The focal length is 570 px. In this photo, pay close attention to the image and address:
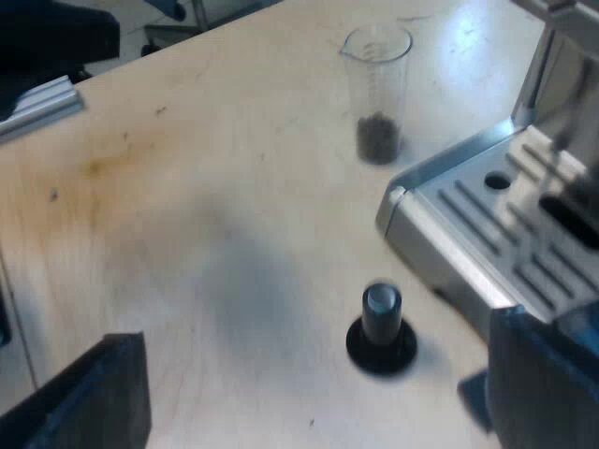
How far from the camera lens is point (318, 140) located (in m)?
0.547

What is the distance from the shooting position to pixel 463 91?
56.9 cm

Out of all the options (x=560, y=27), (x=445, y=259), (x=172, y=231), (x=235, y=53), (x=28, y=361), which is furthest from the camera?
(x=235, y=53)

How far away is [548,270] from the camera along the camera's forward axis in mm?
372

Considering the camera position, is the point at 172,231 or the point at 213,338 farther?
the point at 172,231

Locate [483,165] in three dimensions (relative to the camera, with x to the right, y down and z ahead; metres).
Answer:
(0.132, -0.053, 0.432)

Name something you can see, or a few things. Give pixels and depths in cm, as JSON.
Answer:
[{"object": "black-knobbed tamper", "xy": [381, 328], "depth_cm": 36.7}]

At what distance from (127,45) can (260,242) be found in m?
1.785

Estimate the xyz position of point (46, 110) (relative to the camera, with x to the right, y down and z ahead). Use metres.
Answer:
(-0.273, -0.130, 0.602)

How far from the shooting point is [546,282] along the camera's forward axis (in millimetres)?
367

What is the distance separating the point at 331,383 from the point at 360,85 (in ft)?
0.748

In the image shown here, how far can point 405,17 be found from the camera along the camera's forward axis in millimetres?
656

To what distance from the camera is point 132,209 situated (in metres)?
0.517

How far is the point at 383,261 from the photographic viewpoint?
455 mm

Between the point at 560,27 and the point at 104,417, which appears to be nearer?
the point at 104,417

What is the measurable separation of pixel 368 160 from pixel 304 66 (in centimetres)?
16.4

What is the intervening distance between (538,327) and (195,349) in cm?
35.6

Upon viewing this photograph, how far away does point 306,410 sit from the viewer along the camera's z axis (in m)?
0.388
